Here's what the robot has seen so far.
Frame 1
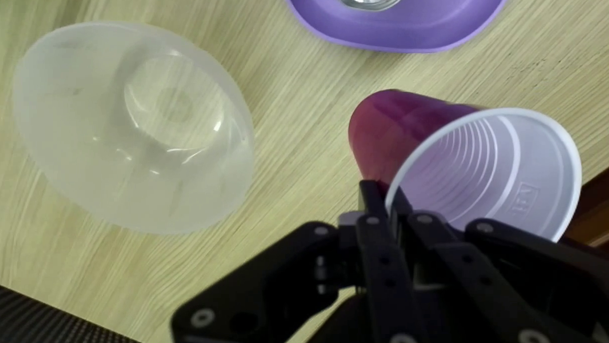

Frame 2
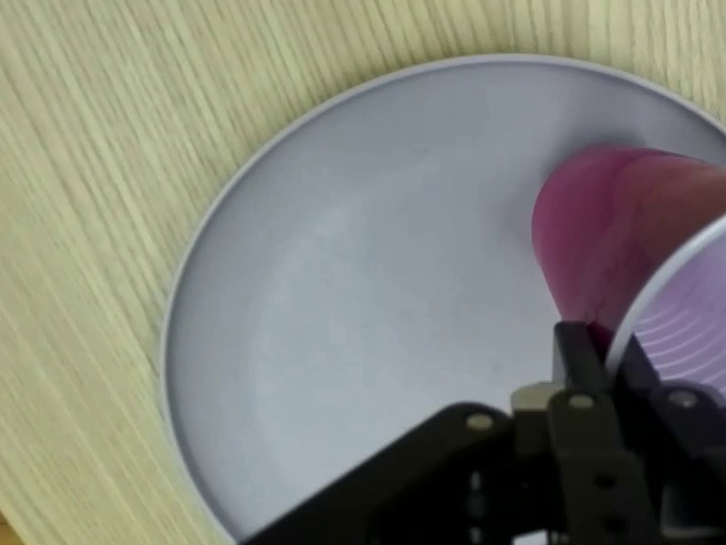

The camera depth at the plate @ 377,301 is 0.282 metres.
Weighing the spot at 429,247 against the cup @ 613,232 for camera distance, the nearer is the cup @ 613,232.
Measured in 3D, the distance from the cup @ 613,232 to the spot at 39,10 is 0.197 metres.
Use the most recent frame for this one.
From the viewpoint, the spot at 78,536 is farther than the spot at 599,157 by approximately 0.095 metres.
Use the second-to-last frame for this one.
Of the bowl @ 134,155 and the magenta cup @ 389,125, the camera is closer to the magenta cup.
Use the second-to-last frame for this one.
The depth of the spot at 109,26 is 0.274 metres.
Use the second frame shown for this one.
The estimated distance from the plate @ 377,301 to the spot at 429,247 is 0.030 metres.
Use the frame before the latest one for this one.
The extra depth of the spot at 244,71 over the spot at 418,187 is 0.127 metres.
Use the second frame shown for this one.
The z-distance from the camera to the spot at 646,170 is 0.191 metres.
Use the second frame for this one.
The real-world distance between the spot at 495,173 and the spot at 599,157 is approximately 0.041 metres.
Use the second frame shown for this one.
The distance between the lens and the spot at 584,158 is 0.240 metres.
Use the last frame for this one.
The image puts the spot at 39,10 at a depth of 0.253 metres.
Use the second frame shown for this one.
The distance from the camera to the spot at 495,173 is 0.260 metres.
